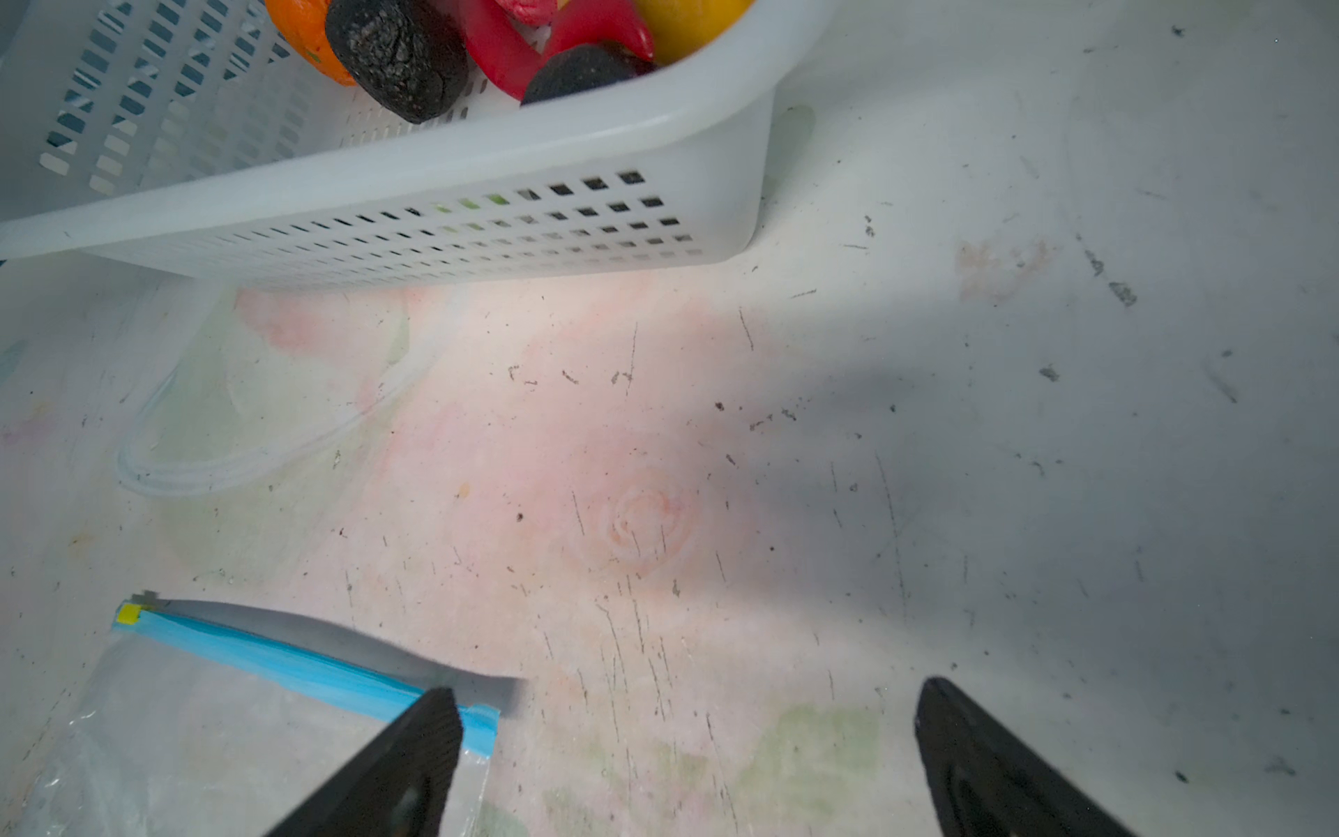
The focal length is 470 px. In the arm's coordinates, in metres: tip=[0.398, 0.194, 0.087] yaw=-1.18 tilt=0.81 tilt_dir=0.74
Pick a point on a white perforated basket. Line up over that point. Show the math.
White perforated basket: pixel (457, 207)
Where the gripper would land: (748, 654)
Offset right in the picture ≈ -0.075 m
Offset up in the picture ≈ 0.131 m
Picture right, in the arm's axes = (cos(yaw), sin(yaw)) = (cos(-1.18), sin(-1.18)) = (0.381, -0.925)
Picture up, in the arm's axes = (-sin(yaw), cos(yaw)) = (0.925, 0.381)
Move = offset right × picture right + offset up × picture up = -0.075 × (0.381, -0.925) + 0.131 × (0.925, 0.381) = (0.093, 0.119) m
Goal = tip + move = (0.398, 0.194) + (0.093, 0.119) = (0.491, 0.313) m
Length of the move = √(0.093² + 0.119²) = 0.151 m
Lined up to begin with (within 0.02 m)? 0.151 ≥ 0.02, so no
